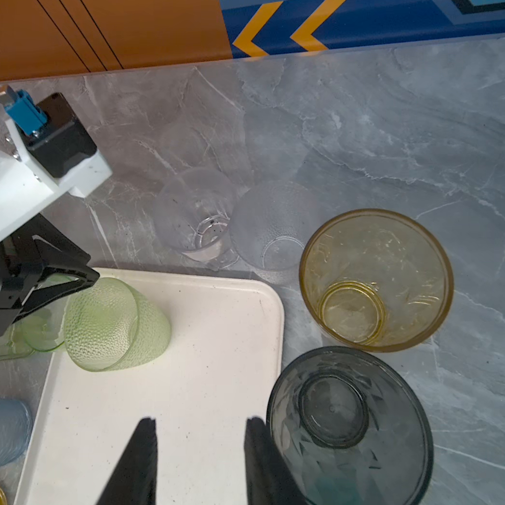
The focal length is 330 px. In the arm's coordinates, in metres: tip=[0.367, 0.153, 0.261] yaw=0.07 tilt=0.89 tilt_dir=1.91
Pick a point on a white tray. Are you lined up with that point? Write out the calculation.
White tray: at (205, 385)
Going straight down, the gripper lands at: (282, 398)
Error right in the picture: about -0.079 m
Error up in the picture: about 0.013 m
Picture right, in the arm's axes = (cos(yaw), sin(yaw)) = (cos(0.07), sin(0.07)) = (0.998, 0.070)
Picture up, in the arm's axes = (-sin(yaw), cos(yaw)) = (-0.070, 0.998)
Move = error right * picture right + error up * picture up = -0.079 * (0.998, 0.070) + 0.013 * (-0.070, 0.998) = (-0.080, 0.007) m
Target = tip + move = (0.367, 0.153) + (-0.080, 0.007) = (0.287, 0.160) m
Distance to move = sqrt((-0.080)^2 + 0.007^2) = 0.080 m
Lined up (within 0.02 m)? 0.080 >= 0.02, so no
